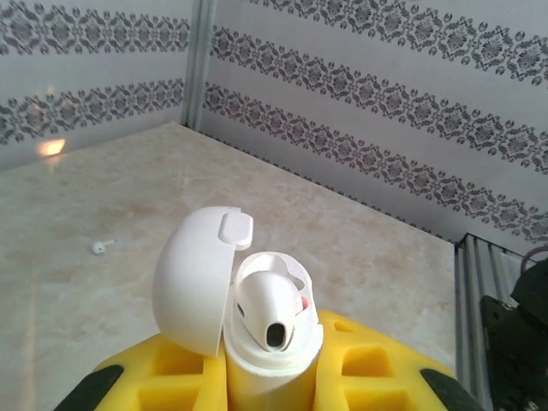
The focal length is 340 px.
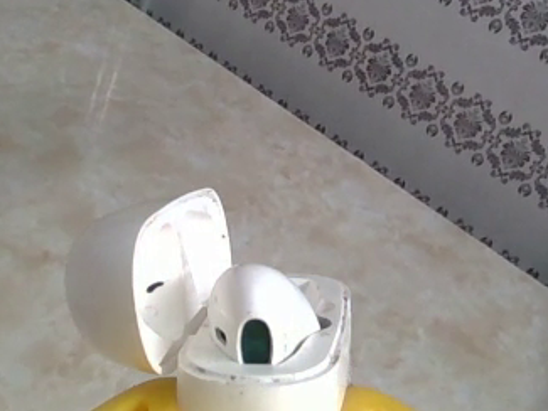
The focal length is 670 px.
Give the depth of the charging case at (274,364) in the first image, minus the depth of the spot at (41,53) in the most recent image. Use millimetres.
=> -587
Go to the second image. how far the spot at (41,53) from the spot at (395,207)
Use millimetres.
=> 386
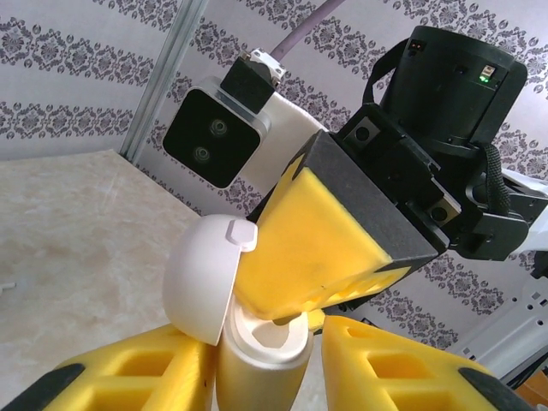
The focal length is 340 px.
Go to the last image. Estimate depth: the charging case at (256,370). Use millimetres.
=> 71
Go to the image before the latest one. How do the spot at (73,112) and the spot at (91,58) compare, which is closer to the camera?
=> spot at (73,112)
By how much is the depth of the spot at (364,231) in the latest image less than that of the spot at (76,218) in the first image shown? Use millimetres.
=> 387
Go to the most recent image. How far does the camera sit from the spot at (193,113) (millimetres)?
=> 160
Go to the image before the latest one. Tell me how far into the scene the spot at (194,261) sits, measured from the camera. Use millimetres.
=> 100
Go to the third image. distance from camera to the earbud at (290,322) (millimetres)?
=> 84
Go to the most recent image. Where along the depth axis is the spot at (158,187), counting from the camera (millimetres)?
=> 799
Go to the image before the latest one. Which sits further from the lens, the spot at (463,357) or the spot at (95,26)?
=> spot at (95,26)
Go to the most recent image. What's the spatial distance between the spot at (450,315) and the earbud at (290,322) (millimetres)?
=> 791
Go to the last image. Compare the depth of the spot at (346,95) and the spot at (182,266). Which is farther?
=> spot at (346,95)
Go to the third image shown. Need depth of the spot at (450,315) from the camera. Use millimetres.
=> 737
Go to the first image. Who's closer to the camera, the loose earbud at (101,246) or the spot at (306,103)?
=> loose earbud at (101,246)
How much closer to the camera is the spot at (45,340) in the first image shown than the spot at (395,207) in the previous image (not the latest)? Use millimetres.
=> 351
